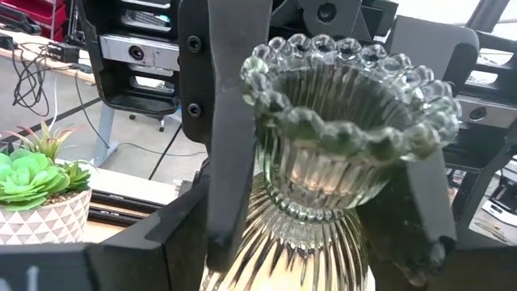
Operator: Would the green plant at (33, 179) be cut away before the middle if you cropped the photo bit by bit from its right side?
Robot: No
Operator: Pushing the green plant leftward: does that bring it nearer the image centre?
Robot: No
